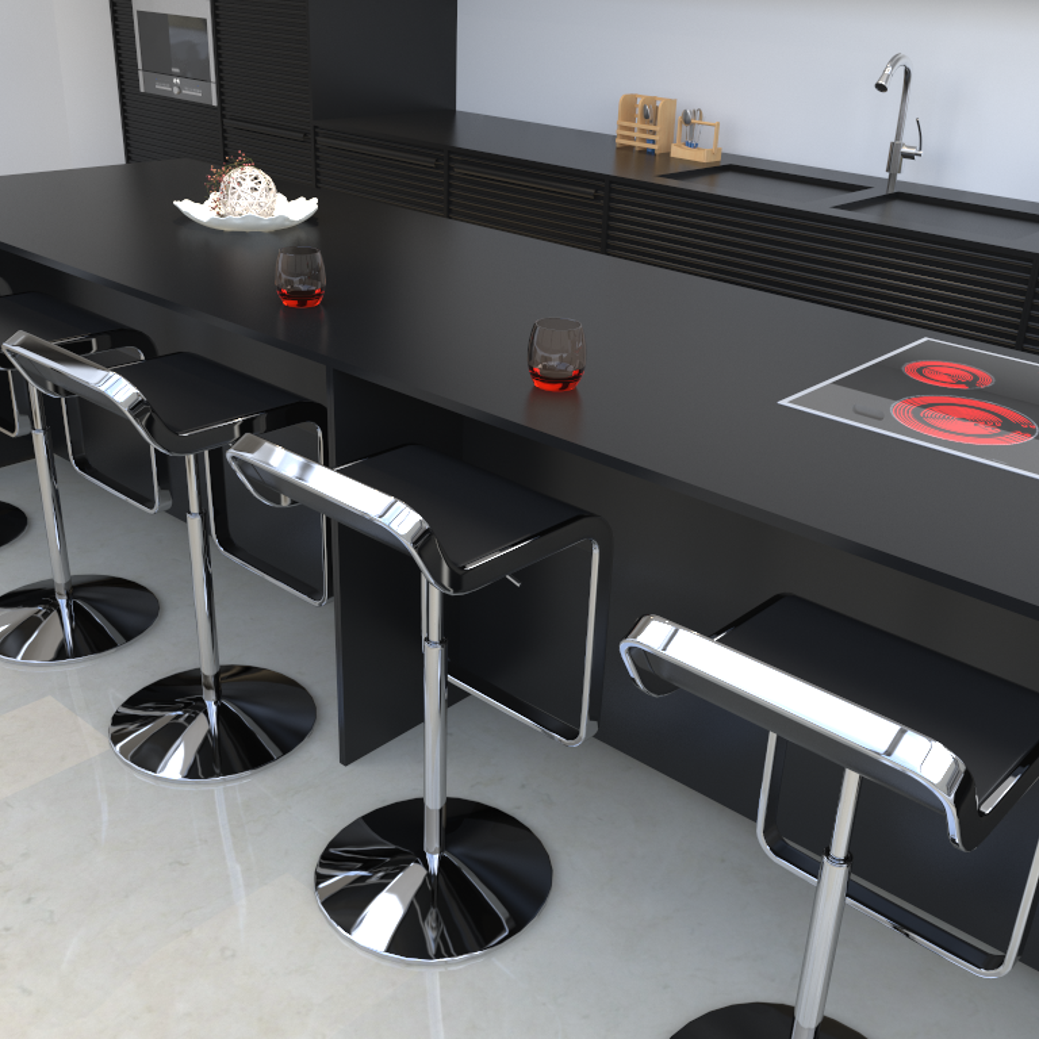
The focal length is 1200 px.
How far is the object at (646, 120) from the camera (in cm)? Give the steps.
Opposite edges: (617, 123), (676, 123)
Actual size ~ 22.2 cm
Size in pixels = 676 - 617 = 59 px
Depth = focal length * actual size / size in pixels = 1200 * 22.2 / 59 = 451.5 cm
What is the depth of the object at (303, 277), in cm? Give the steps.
Opposite edges: (300, 246), (300, 307)
Actual size ~ 11.9 cm
Size in pixels = 307 - 246 = 61 px
Depth = focal length * actual size / size in pixels = 1200 * 11.9 / 61 = 234.1 cm
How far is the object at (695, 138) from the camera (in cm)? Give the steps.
Opposite edges: (669, 151), (721, 151)
Actual size ~ 18.8 cm
Size in pixels = 721 - 669 = 52 px
Depth = focal length * actual size / size in pixels = 1200 * 18.8 / 52 = 433.8 cm
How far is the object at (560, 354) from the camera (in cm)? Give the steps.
Opposite edges: (556, 317), (556, 391)
Actual size ~ 12.0 cm
Size in pixels = 391 - 317 = 74 px
Depth = focal length * actual size / size in pixels = 1200 * 12.0 / 74 = 194.6 cm
